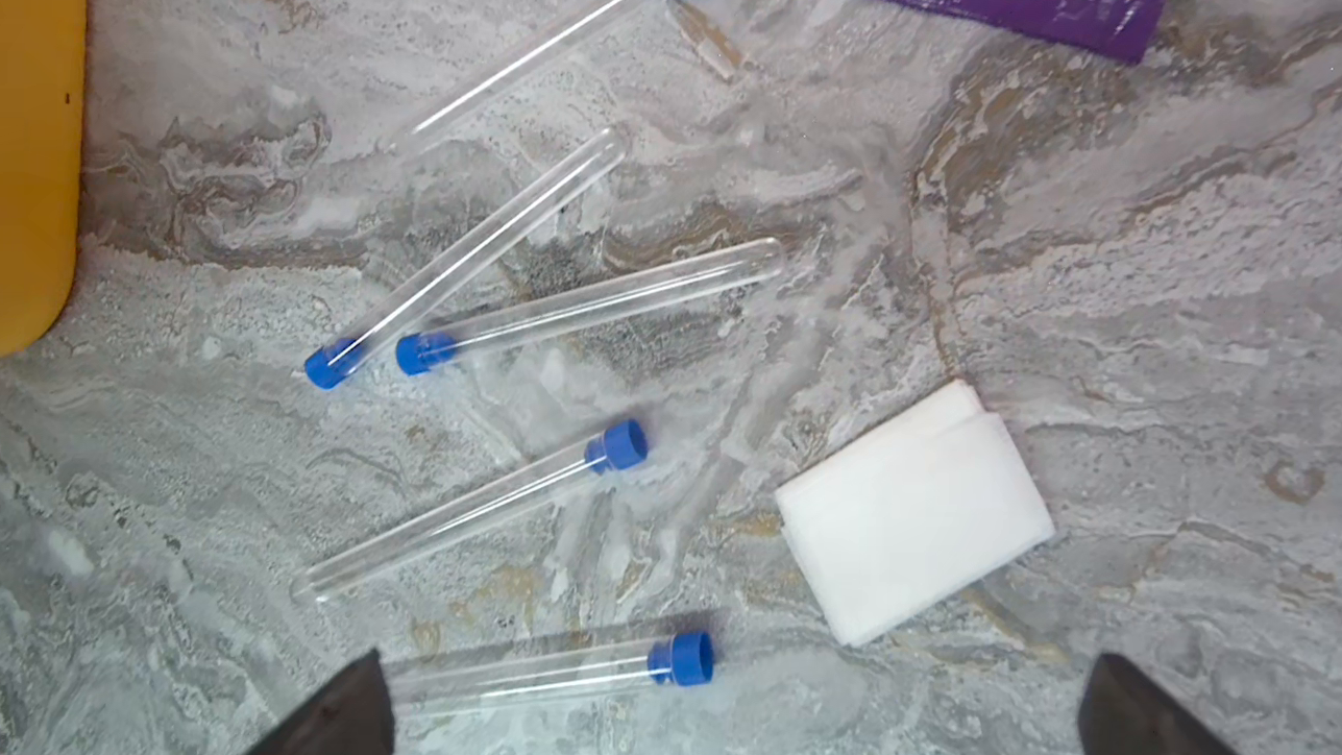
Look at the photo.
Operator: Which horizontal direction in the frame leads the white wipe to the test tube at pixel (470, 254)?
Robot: left
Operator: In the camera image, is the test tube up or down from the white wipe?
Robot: up
